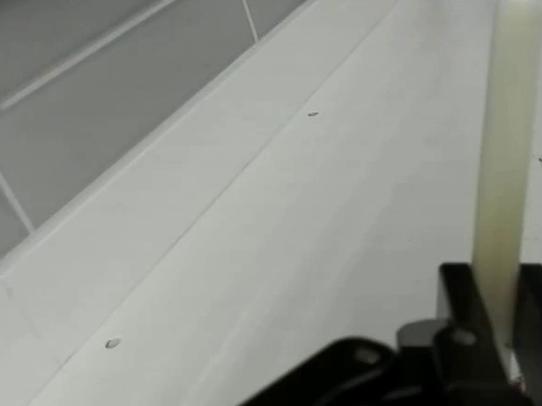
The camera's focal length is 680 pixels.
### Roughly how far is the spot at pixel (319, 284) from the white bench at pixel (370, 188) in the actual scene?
About 155 millimetres

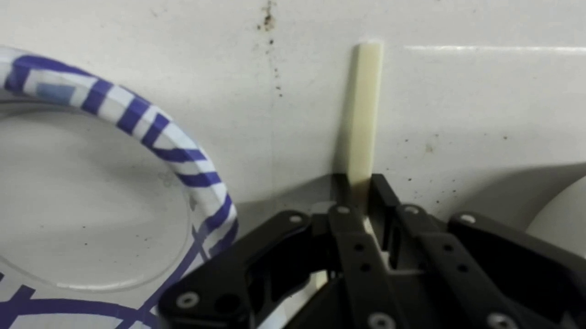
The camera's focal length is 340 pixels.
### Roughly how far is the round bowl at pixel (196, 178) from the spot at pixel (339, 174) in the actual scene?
About 73 millimetres

